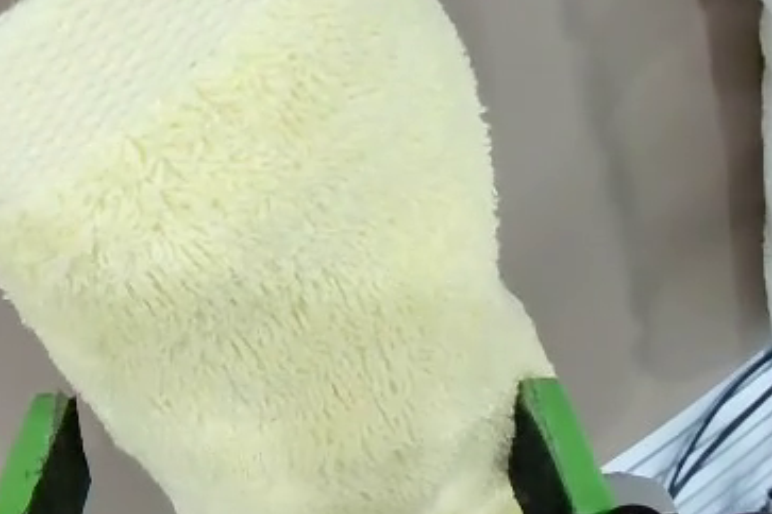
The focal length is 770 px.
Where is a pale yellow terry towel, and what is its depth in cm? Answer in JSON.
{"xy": [213, 158], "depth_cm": 10.4}
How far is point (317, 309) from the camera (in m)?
0.115
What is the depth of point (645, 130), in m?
0.198
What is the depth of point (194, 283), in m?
0.109
